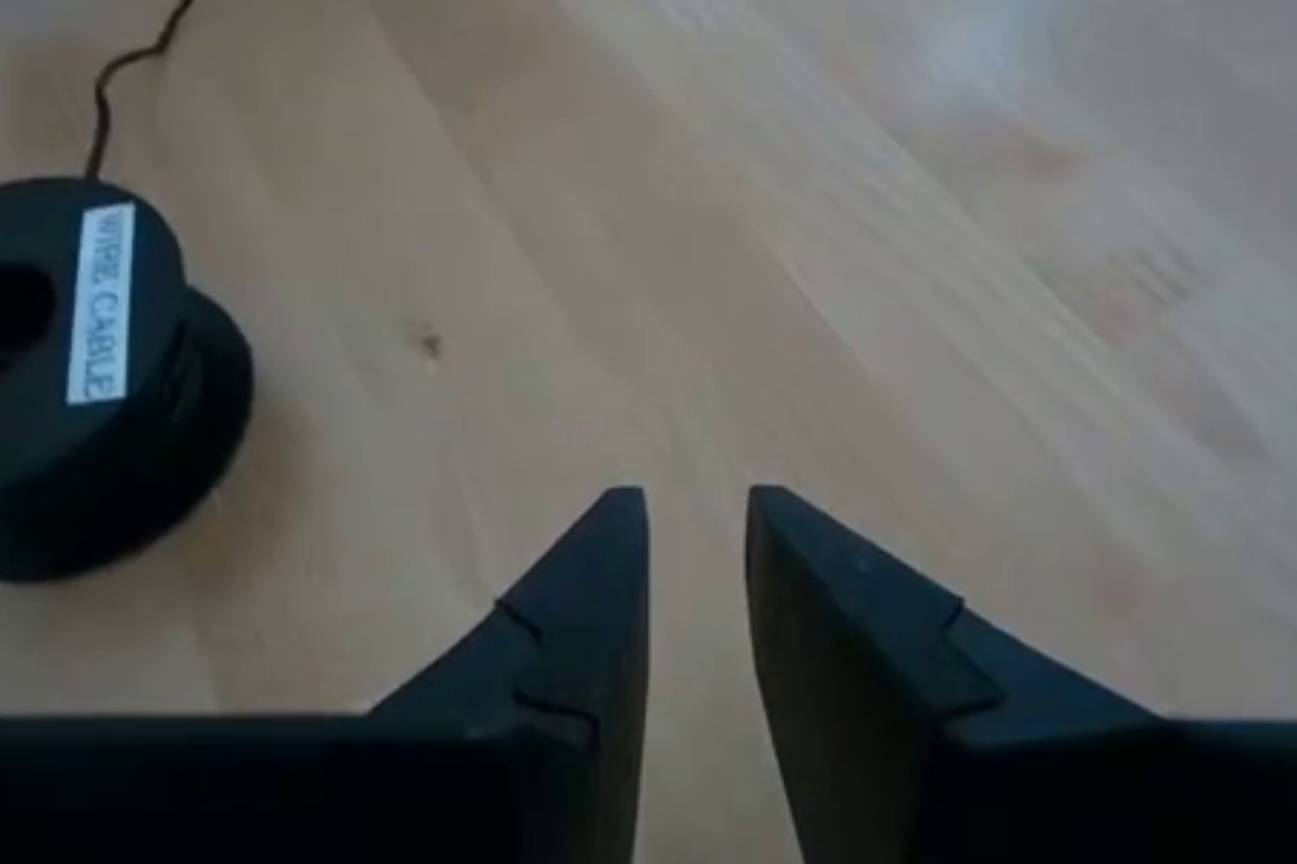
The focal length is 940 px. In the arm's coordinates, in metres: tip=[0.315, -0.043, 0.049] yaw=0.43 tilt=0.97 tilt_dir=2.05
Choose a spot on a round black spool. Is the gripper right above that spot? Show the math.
Round black spool: at (41, 480)
Spot straight below the gripper: (696, 668)
Gap right in the picture ~ -0.101 m
Gap up in the picture ~ 0.020 m
Picture right, in the arm's axes = (cos(yaw), sin(yaw)) = (cos(0.43), sin(0.43)) = (0.909, 0.417)
Picture up, in the arm's axes = (-sin(yaw), cos(yaw)) = (-0.417, 0.909)
Move = gap right * picture right + gap up * picture up = -0.101 * (0.909, 0.417) + 0.020 * (-0.417, 0.909) = (-0.100, -0.024) m
New position = tip + move = (0.315, -0.043) + (-0.100, -0.024) = (0.215, -0.067) m
Distance to move = sqrt((-0.100)**2 + (-0.024)**2) = 0.103 m
Lined up (within 0.02 m)? 0.103 >= 0.02, so no
